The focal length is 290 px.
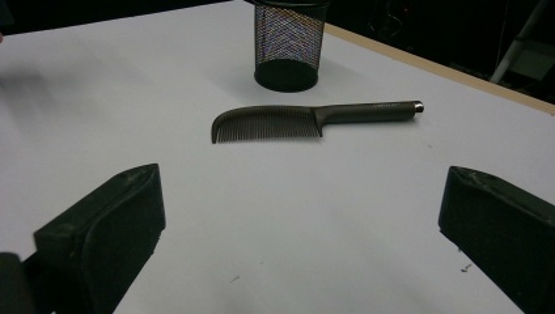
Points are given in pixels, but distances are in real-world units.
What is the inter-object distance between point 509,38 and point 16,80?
6.165 ft

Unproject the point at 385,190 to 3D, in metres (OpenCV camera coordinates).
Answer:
(0.088, 0.028, 0.231)

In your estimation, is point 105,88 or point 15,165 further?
point 105,88

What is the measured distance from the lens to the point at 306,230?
20.0 cm

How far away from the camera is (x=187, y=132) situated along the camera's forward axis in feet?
0.914

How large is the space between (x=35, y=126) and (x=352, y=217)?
0.310 metres

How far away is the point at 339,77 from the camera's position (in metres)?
0.377

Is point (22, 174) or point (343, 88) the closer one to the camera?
point (22, 174)

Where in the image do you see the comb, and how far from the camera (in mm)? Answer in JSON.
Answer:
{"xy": [275, 122], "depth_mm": 285}

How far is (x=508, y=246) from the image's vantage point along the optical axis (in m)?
0.070

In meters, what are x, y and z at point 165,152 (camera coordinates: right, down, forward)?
(-0.101, -0.004, 0.257)

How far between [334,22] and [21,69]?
1706 mm

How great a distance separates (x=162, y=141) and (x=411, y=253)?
0.742ft

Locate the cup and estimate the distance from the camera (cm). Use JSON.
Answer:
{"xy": [288, 45], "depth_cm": 30.5}

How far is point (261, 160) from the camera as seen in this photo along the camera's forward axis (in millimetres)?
253

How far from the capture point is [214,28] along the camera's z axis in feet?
1.653

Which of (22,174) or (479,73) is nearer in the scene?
(22,174)

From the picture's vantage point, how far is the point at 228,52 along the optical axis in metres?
0.427

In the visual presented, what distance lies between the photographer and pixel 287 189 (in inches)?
9.01
